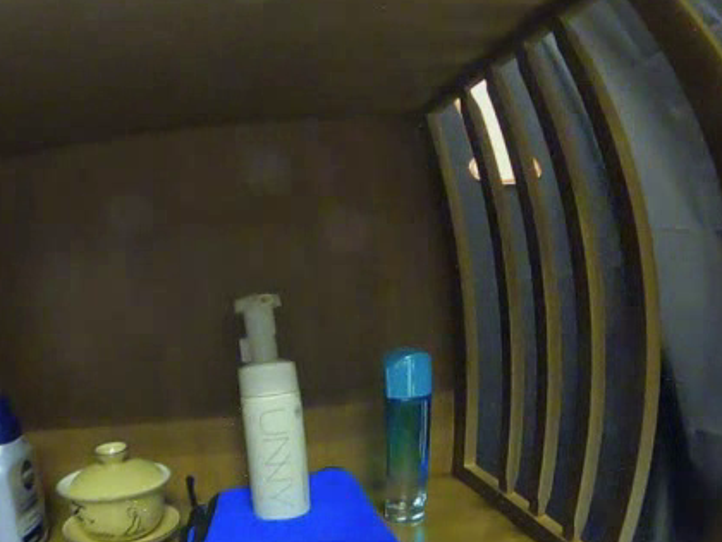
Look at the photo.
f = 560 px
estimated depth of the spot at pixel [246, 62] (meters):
0.35
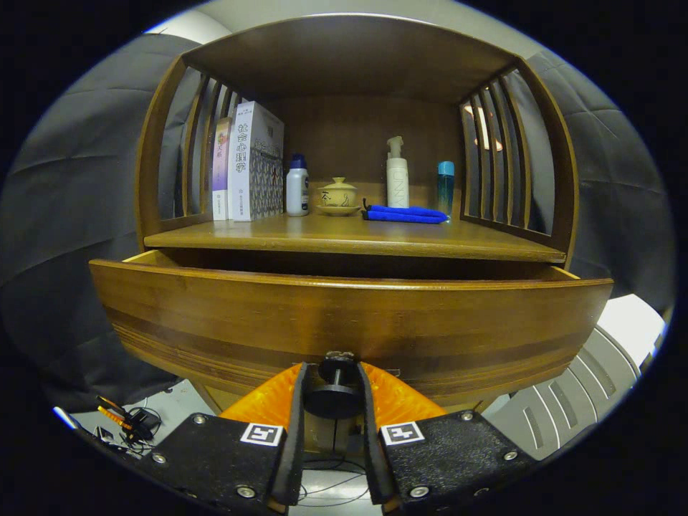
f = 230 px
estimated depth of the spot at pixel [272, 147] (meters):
0.40
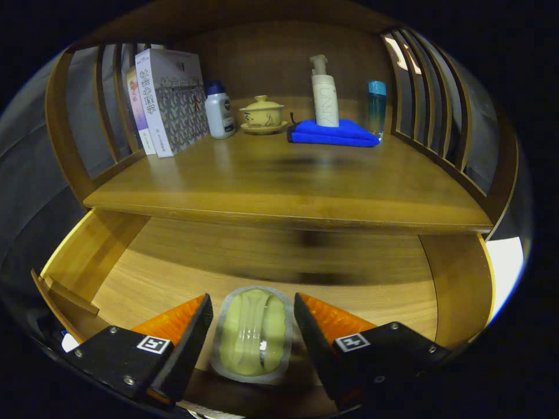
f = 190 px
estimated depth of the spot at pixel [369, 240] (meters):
0.27
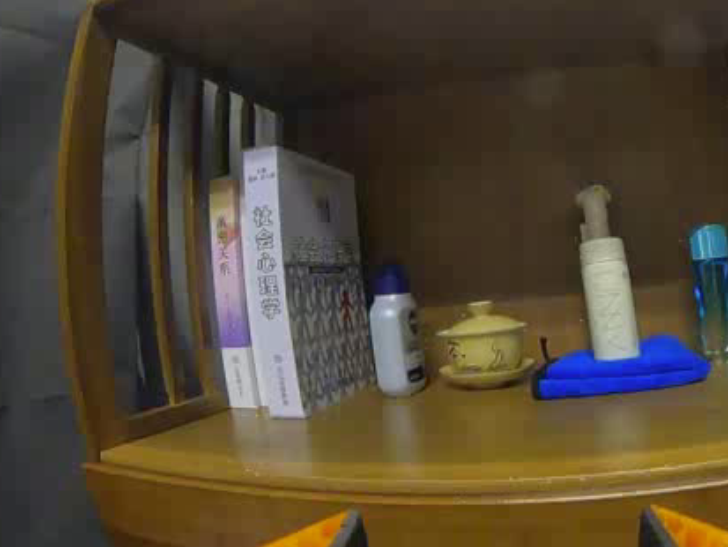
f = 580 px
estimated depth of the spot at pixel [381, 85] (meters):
0.61
